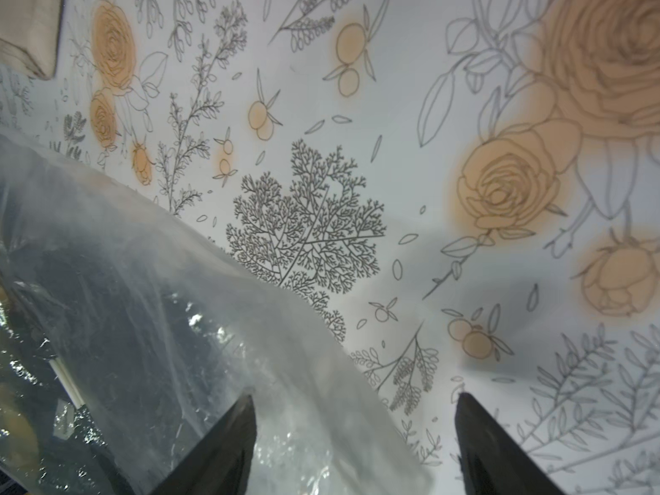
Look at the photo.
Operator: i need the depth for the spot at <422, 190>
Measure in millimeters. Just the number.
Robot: 96
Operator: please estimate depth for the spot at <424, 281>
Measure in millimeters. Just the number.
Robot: 102
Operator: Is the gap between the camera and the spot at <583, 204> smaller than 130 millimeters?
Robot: yes
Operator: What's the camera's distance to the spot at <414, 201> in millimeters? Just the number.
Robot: 98
